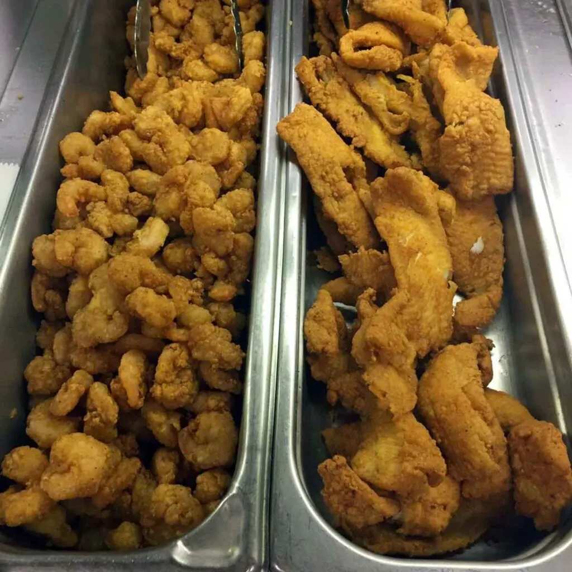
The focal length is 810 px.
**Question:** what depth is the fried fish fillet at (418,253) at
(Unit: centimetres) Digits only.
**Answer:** 53.9

